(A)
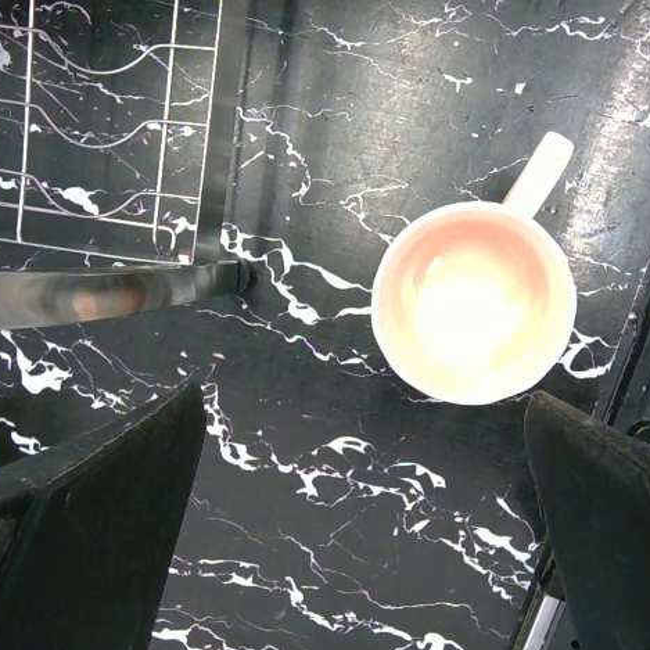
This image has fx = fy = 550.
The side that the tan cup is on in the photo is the right.
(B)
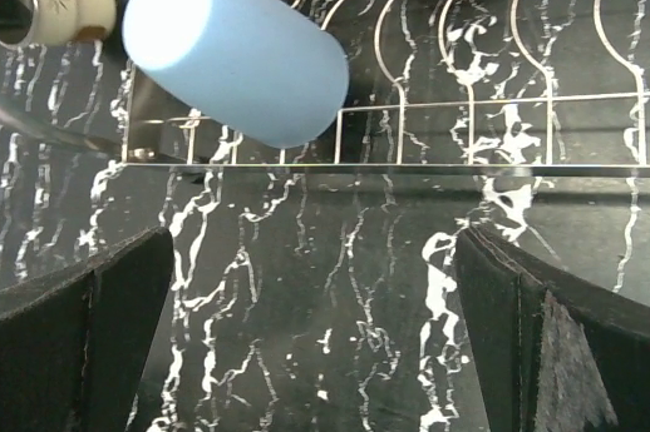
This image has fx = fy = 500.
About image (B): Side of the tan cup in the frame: left.
